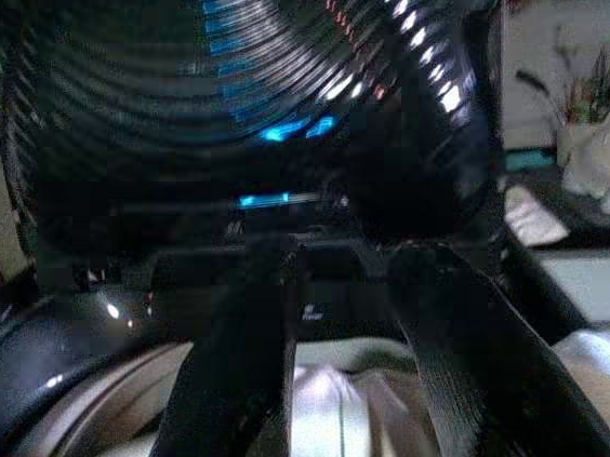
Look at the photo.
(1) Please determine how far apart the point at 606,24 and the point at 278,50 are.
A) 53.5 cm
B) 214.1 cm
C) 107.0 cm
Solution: C
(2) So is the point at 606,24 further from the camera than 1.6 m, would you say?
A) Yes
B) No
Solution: B
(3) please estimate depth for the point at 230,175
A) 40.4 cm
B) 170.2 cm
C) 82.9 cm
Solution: A
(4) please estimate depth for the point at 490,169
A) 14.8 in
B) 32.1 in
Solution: A
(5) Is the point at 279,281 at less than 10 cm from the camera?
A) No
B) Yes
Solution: B
